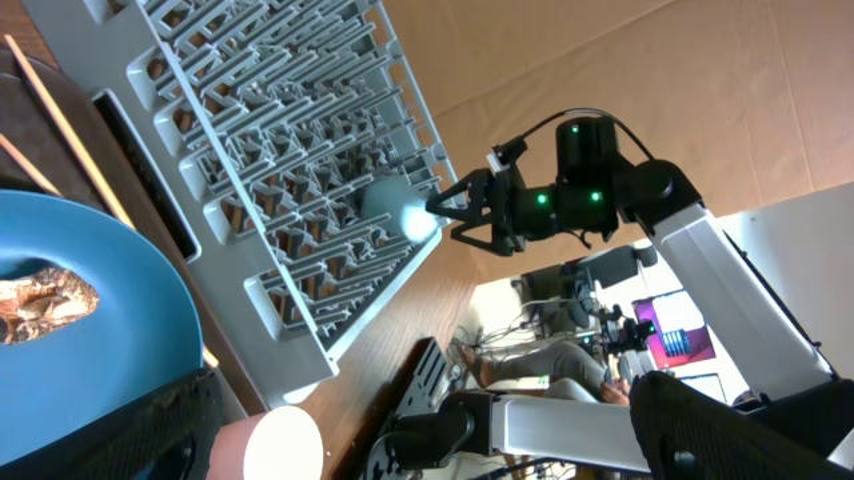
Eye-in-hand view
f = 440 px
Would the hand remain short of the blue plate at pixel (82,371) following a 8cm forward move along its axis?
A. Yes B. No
A

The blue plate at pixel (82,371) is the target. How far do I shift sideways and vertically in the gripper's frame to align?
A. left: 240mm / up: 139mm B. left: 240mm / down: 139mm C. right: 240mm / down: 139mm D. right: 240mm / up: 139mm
B

